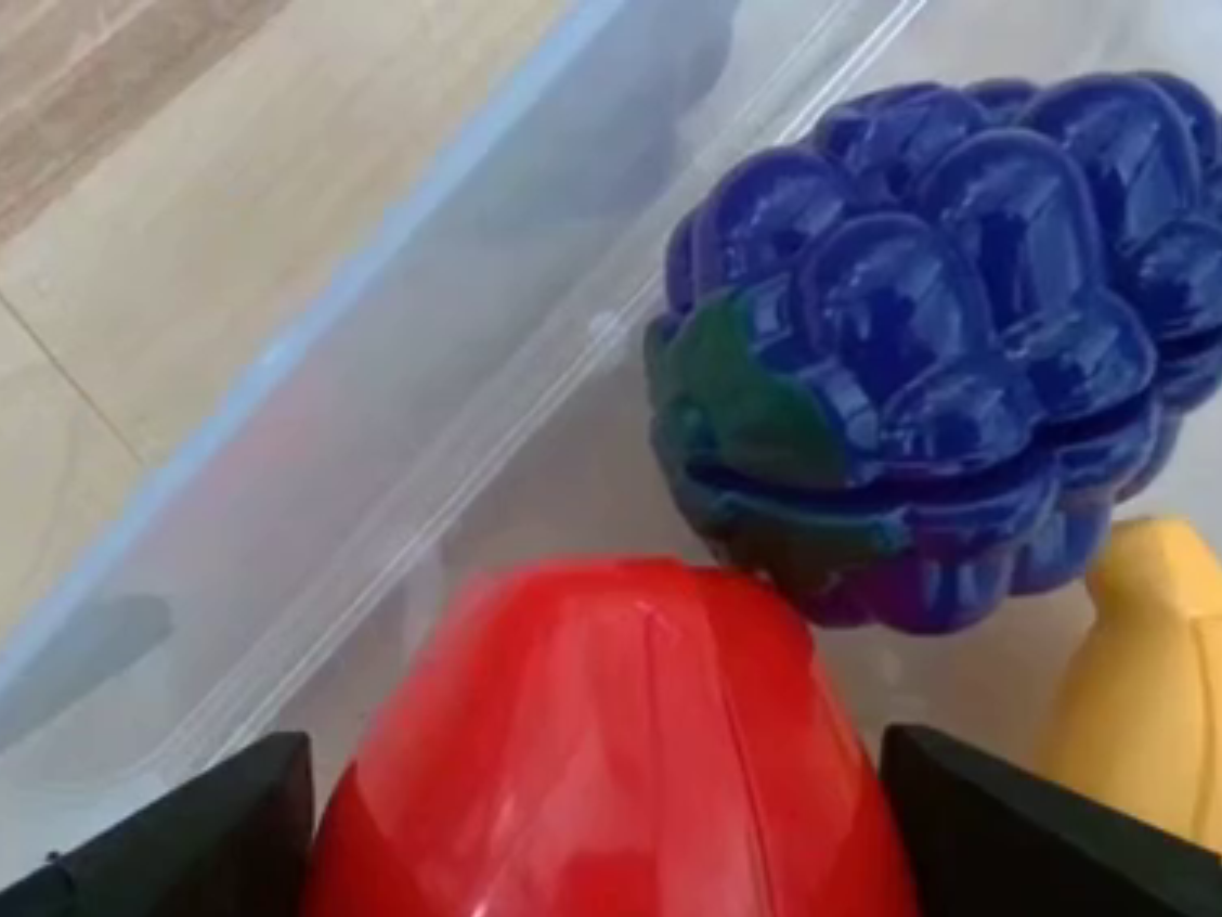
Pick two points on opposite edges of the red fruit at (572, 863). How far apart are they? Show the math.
Physical size ≈ 4.9 cm
Endpoints: (313, 863), (905, 863)
Apparent size = 905 - 313 = 592 px
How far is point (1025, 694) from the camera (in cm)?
12.6
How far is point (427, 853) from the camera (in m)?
0.080
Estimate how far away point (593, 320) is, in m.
0.120
